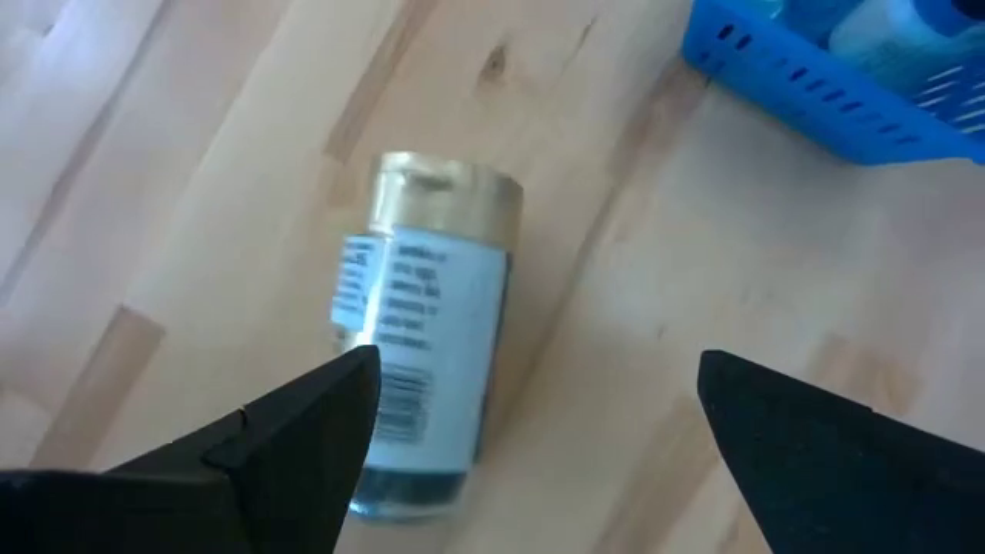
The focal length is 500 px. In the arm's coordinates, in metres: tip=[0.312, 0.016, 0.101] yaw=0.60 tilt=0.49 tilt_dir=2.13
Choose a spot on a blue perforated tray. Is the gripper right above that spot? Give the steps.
Blue perforated tray: pixel (881, 128)
Where the gripper would land: (518, 362)
Gap right in the picture ≈ 0.122 m
Gap up in the picture ≈ 0.080 m
Picture right, in the arm's axes = (cos(yaw), sin(yaw)) = (cos(0.60), sin(0.60)) = (0.825, 0.565)
Picture up, in the arm's axes = (-sin(yaw), cos(yaw)) = (-0.565, 0.825)
Move = gap right * picture right + gap up * picture up = 0.122 * (0.825, 0.565) + 0.080 * (-0.565, 0.825) = (0.055, 0.135) m
New position = tip + move = (0.312, 0.016) + (0.055, 0.135) = (0.367, 0.151) m
Distance to move = sqrt(0.055^2 + 0.135^2) = 0.146 m
Lined up (within 0.02 m)? 0.146 >= 0.02, so no
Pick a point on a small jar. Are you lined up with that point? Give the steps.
Small jar: pixel (419, 299)
Where the gripper would land: (518, 362)
Gap right in the picture ≈ -0.032 m
Gap up in the picture ≈ 0.020 m
Picture right, in the arm's axes = (cos(yaw), sin(yaw)) = (cos(0.60), sin(0.60)) = (0.825, 0.565)
Picture up, in the arm's axes = (-sin(yaw), cos(yaw)) = (-0.565, 0.825)
Move = gap right * picture right + gap up * picture up = -0.032 * (0.825, 0.565) + 0.020 * (-0.565, 0.825) = (-0.038, -0.002) m
New position = tip + move = (0.312, 0.016) + (-0.038, -0.002) = (0.274, 0.014) m
Distance to move = sqrt((-0.038)^2 + (-0.002)^2) = 0.038 m
Lined up (within 0.02 m)? 0.038 >= 0.02, so no
